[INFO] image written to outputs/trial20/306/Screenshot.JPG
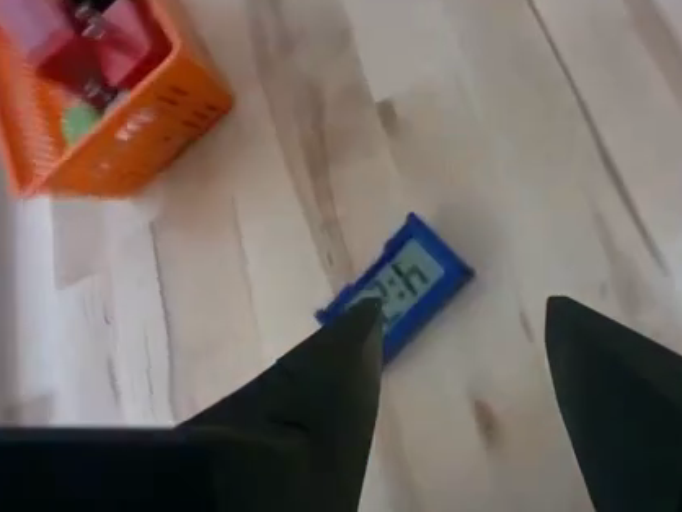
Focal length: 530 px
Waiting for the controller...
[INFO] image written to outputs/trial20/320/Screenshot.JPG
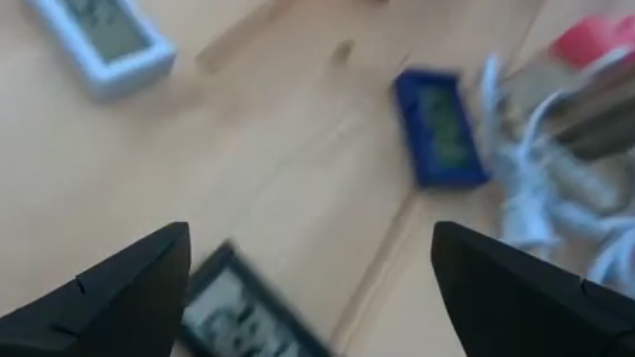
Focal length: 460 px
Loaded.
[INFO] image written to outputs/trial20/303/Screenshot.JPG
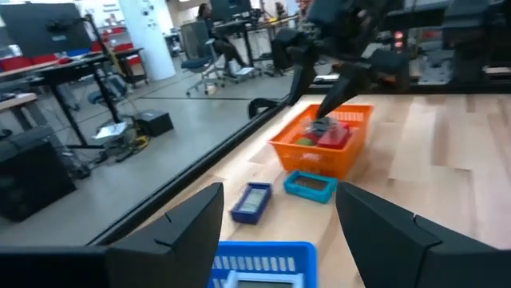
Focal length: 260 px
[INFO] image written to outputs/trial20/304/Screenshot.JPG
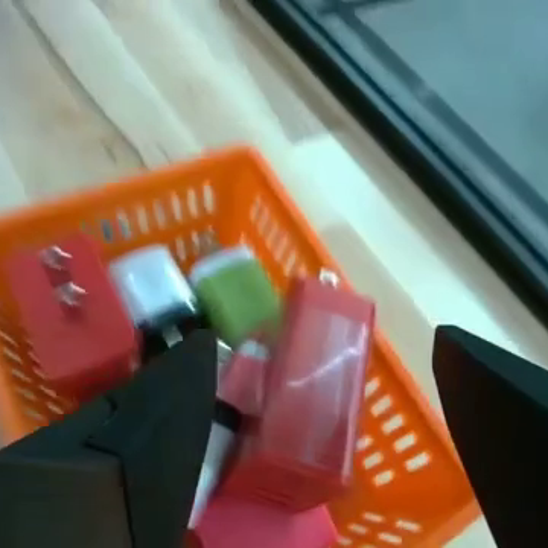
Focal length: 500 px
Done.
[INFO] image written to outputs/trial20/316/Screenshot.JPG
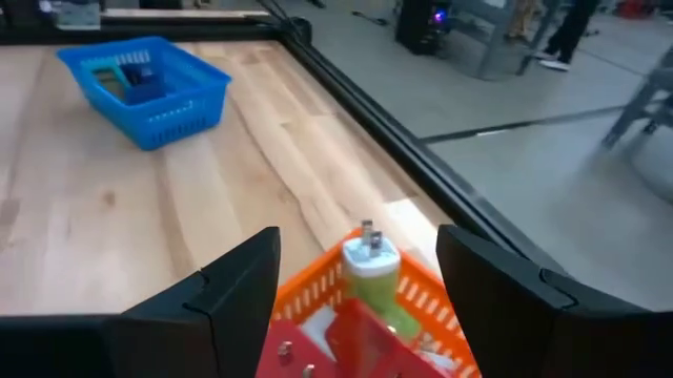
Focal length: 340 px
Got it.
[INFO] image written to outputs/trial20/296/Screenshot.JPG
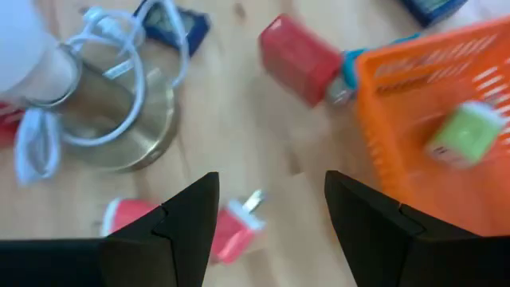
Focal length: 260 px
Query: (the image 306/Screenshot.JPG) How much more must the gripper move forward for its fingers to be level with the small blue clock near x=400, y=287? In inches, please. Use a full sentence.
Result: The fingertips would draw level with the small blue clock near x=400, y=287 after a forward move of 3.8 inches.
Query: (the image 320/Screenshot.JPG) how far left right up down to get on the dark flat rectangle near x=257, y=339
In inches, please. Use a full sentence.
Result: You point straight at the dark flat rectangle near x=257, y=339 after moving 0.6 inches to the left and 2.2 inches down.
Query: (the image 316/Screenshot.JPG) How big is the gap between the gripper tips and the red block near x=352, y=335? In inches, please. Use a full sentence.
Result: The straight-line distance between the gripper tips and the red block near x=352, y=335 is 3.0 inches.
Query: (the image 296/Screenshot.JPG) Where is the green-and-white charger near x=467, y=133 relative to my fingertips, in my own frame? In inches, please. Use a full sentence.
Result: For the tool tip to get to the green-and-white charger near x=467, y=133, move it 5.1 inches to the right, 0.1 inches up and 2.5 inches forward.
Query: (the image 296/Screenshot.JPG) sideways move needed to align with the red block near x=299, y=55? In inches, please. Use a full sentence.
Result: The side-to-side move that centers the gripper on the red block near x=299, y=55 is 0.8 inches to the right.
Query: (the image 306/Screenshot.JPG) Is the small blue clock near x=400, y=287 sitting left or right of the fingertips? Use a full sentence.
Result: With the gripper as reference, the small blue clock near x=400, y=287 sits to the left.
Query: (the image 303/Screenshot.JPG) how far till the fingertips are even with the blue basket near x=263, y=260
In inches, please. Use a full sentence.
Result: Only counting the approach direction, the blue basket near x=263, y=260 is forward of the fingertip plane by 2.8 inches.
